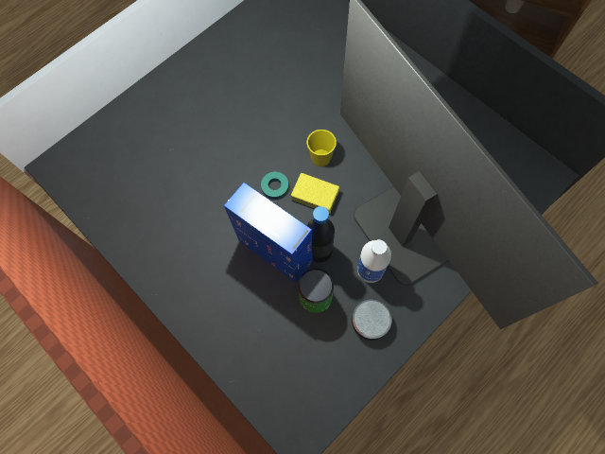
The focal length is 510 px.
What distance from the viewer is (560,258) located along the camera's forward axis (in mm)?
702

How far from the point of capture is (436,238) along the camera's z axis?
105.2 cm

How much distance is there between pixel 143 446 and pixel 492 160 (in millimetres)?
589

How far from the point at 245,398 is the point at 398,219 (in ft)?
1.65

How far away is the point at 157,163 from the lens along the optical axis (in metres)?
1.29

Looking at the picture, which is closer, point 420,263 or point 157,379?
point 157,379

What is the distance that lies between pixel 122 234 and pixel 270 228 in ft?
1.44

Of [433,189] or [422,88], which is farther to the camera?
[433,189]

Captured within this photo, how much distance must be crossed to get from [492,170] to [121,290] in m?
1.17

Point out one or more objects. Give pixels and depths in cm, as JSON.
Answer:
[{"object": "box", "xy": [270, 232], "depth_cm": 98.1}, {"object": "bottle", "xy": [373, 261], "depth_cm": 104.6}, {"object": "monitor", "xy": [445, 187], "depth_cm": 89.6}]

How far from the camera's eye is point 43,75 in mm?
1145

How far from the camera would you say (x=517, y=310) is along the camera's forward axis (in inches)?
35.20

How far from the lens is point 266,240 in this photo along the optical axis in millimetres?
1013

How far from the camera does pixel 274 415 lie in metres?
1.07

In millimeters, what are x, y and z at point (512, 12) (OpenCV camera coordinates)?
(798, -813, 1941)

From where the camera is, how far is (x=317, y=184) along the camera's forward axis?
1216 mm

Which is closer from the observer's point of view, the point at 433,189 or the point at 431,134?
the point at 431,134

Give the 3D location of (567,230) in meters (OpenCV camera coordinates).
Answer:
(0.967, 0.012, 1.865)
